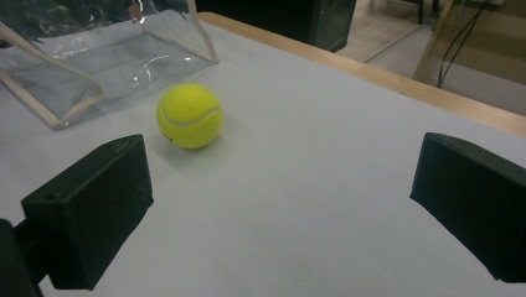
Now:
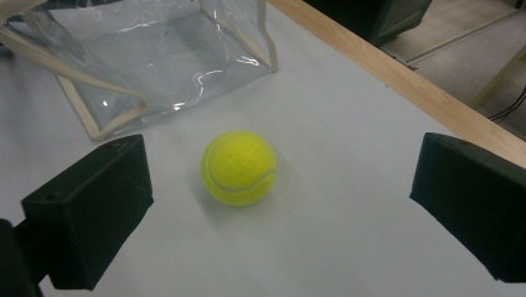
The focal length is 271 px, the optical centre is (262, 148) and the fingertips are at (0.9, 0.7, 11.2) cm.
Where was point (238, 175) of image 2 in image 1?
[187, 110]
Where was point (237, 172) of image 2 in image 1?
[186, 107]
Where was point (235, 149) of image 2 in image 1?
[182, 91]
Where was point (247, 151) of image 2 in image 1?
[193, 91]
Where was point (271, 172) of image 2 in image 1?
[217, 109]
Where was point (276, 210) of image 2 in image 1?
[230, 150]
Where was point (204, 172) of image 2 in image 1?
[159, 118]
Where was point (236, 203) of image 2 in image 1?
[191, 142]
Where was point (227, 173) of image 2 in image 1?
[178, 109]
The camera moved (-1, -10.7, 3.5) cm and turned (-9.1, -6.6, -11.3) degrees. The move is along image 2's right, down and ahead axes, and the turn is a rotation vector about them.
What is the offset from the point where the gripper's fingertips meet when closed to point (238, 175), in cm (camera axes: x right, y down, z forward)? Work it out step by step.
In image 1: (187, 110)
Lens distortion: small
With the camera's turn undone = (187, 110) rotated by (9.1, 6.6, 11.3) degrees = (231, 55)
Shift in y = 55 - 175 = -120 px
Pixels from centre = 55 - 148 = -93 px
Depth = (focal length * move down - pixels from centre * move ahead) / shift = (271 * (-10.7) - (-93) * 3.5) / (-120) = (-2899.7 - (-325.5)) / (-120) = -2574.2 / (-120) = 21.5 cm
Right of the camera = (x - centre x) * depth / focal length = (238 - 262) * 21.5 / 271 = -1.9 cm
Down from the camera = (y - centre y) * depth / focal length = (175 - 148) * 21.5 / 271 = 2.1 cm
Offset = (right, down, depth) - fingertips = (-1.9, 2.1, 21.5) - (0.9, 0.7, 11.2) = (-2.8, 1.4, 10.3) cm
Is that point where the fingertips would close? no
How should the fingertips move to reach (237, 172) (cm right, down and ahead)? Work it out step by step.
In image 1: (186, 107)
Lens distortion: small
With the camera's turn undone = (186, 107) rotated by (9.1, 6.6, 11.3) degrees = (230, 52)
Shift in y = 52 - 172 = -120 px
Pixels from centre = 52 - 148 = -96 px
Depth = (focal length * move down - pixels from centre * move ahead) / shift = (271 * (-10.7) - (-96) * 3.5) / (-120) = (-2899.7 - (-336)) / (-120) = -2563.7 / (-120) = 21.4 cm
Right of the camera = (x - centre x) * depth / focal length = (237 - 262) * 21.4 / 271 = -2.0 cm
Down from the camera = (y - centre y) * depth / focal length = (172 - 148) * 21.4 / 271 = 1.9 cm
Offset = (right, down, depth) - fingertips = (-2.0, 1.9, 21.4) - (0.9, 0.7, 11.2) = (-2.9, 1.2, 10.2) cm
Is that point where the fingertips would close? no
